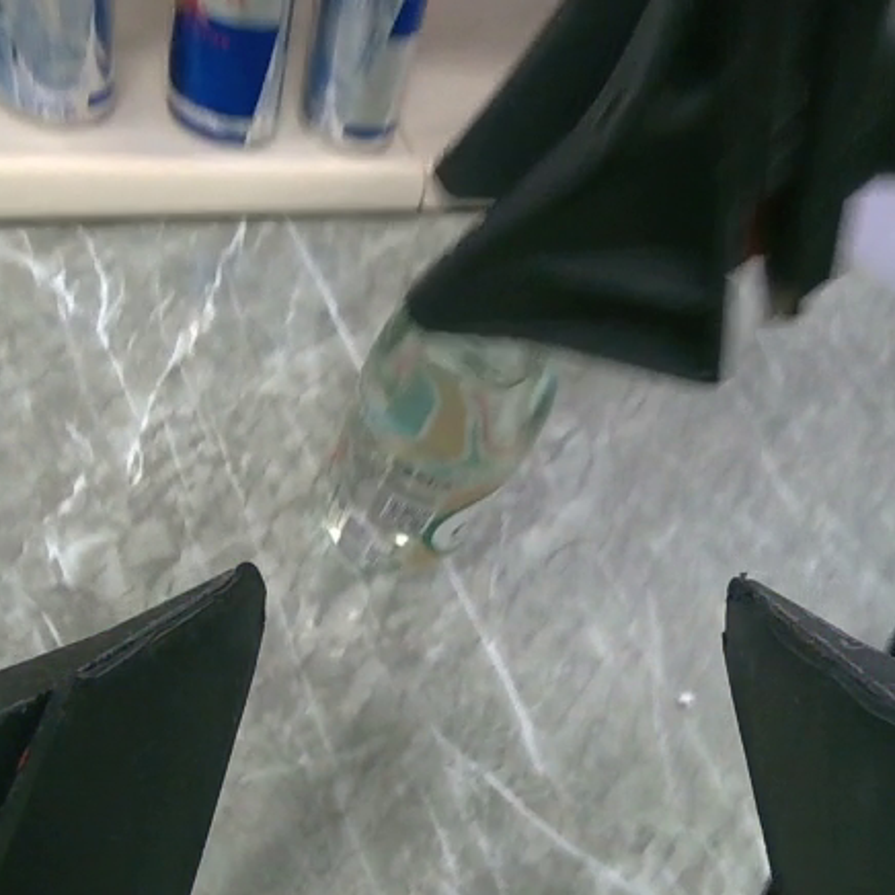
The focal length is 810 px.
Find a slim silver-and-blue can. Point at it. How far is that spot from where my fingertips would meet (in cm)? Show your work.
Where the fingertips would meet: pixel (490, 593), depth ≈ 14.9 cm
Slim silver-and-blue can: pixel (364, 52), depth ≈ 38.1 cm
Ahead = object depth - fingertip depth = 38.1 - 14.9 = 23.2 cm
Right of the fingertips ≈ -7.0 cm
Down from the fingertips ≈ -23.1 cm
Straight-line distance = √(ahead² + right² + down²) = √(23.2² + (-7.0)² + (-23.1)²) = 33.5 cm
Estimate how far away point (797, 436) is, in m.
0.50
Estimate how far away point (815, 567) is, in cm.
44.6
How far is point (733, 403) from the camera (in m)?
0.49
